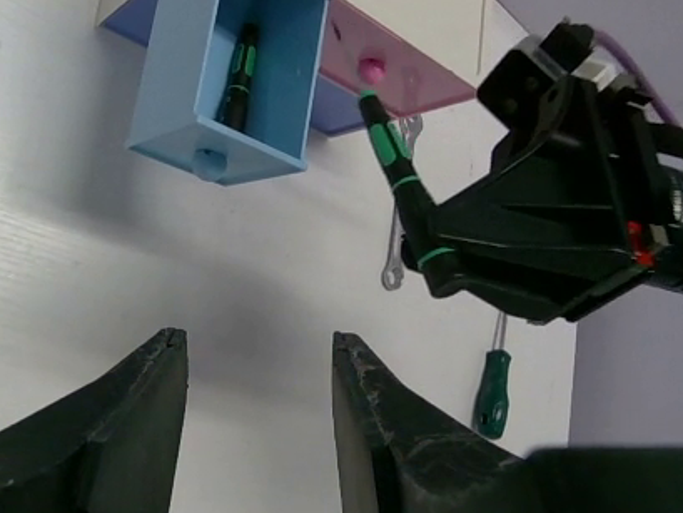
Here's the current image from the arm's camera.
Is point column 131, row 411 nearer to the camera than point column 313, row 241, or the other way round?
Pretty sure it's point column 131, row 411.
How far are point column 590, row 403 and point column 47, row 278 from each other?
Around 76.2 centimeters.
Camera distance of point column 590, row 403?
Looks like 92.2 centimeters.
Point column 247, row 510 or point column 37, row 386, farther from camera?
Point column 247, row 510 lies farther out.
does point column 301, row 458 sit closer to the lens than point column 47, row 278 does
Yes or no?
no
In three-dimensional space, how far apart are point column 131, row 411 and point column 313, row 241?
The distance is about 48.1 centimeters.
